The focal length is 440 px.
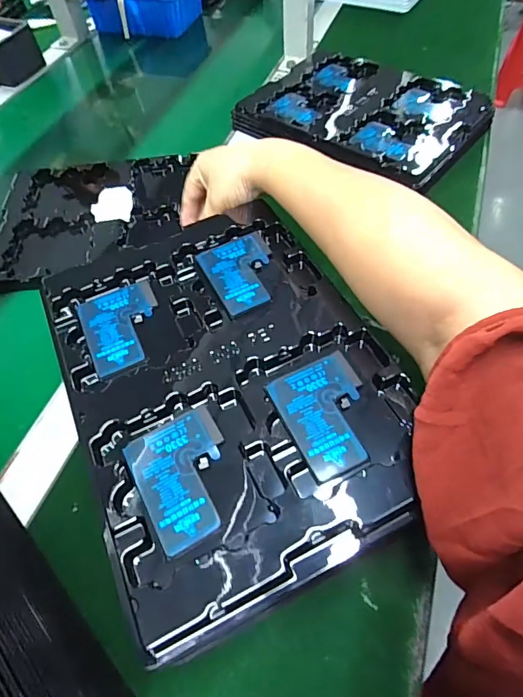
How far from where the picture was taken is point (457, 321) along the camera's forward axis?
0.247 m

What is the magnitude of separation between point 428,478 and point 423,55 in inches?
30.50

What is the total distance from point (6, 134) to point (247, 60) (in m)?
0.587

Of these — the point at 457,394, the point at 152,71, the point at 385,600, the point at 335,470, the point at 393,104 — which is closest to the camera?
the point at 457,394

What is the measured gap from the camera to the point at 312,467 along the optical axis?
10.50 inches

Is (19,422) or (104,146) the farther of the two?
(104,146)

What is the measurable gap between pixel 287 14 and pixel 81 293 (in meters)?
0.633

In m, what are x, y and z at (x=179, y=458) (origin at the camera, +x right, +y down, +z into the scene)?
(-0.052, 0.069, 0.275)

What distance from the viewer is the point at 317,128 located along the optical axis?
574mm

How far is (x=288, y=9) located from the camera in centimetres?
70.0

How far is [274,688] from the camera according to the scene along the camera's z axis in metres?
0.275

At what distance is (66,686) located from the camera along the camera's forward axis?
0.263 meters

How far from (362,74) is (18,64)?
1.950 ft

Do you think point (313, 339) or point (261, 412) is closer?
point (261, 412)

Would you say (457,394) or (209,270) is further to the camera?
(209,270)

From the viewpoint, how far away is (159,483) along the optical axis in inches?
10.49

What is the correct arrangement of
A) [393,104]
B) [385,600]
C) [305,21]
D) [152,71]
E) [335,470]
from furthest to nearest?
[152,71], [305,21], [393,104], [385,600], [335,470]

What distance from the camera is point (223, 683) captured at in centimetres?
28.0

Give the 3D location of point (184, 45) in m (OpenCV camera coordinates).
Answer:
(-0.161, -0.635, 0.916)

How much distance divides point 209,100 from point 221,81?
0.170 ft

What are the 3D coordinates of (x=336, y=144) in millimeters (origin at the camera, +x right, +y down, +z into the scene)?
(96, -261, 558)

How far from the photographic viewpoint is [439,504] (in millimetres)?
232

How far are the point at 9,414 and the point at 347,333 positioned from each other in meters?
0.303
